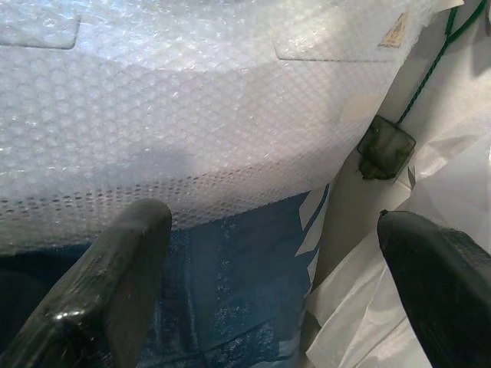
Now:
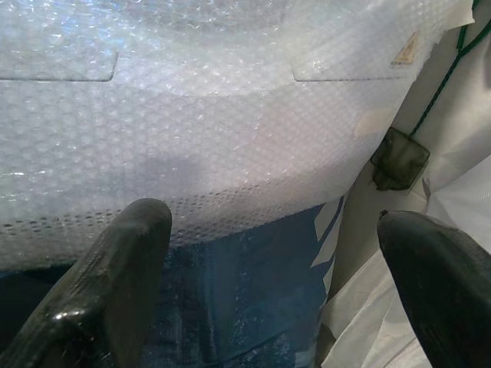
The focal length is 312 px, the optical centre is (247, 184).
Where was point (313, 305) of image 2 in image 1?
[297, 294]
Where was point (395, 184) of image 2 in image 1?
[381, 173]
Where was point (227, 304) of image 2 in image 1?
[208, 293]
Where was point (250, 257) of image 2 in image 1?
[232, 245]
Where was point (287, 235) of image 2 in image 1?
[270, 223]
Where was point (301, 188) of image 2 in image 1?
[284, 174]
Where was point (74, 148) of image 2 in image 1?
[34, 123]
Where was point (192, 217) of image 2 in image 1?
[170, 202]
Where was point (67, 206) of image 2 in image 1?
[29, 188]
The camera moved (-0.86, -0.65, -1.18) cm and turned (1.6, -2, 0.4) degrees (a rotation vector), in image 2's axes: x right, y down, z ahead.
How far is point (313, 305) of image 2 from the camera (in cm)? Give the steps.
Match in image 1: (297, 294)
Lens distortion: small
Corrected for the turn = (297, 294) rotated by (-1.6, 2, -0.4) degrees = (310, 304)
Shift in x = 310 - 313 = -3 px, too small to triangulate
Depth by eye ≈ 53.6 cm
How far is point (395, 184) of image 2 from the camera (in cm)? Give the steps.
Match in image 1: (381, 173)
Lens distortion: small
Corrected for the turn = (381, 173) rotated by (-1.6, 2, -0.4) degrees = (394, 181)
Shift in y = 181 - 184 = -3 px, too small to triangulate
Depth by eye ≈ 55.2 cm
